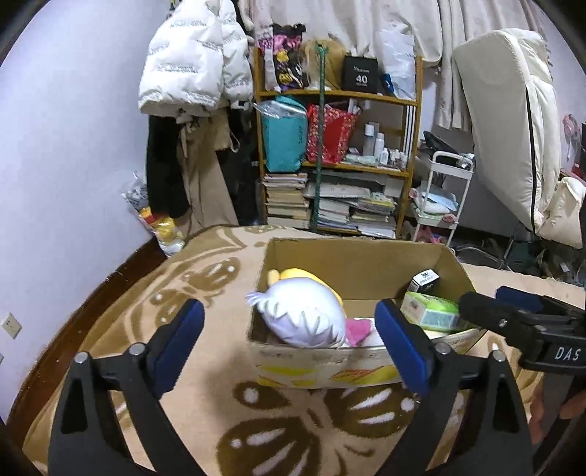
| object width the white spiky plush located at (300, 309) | 2.2 inches |
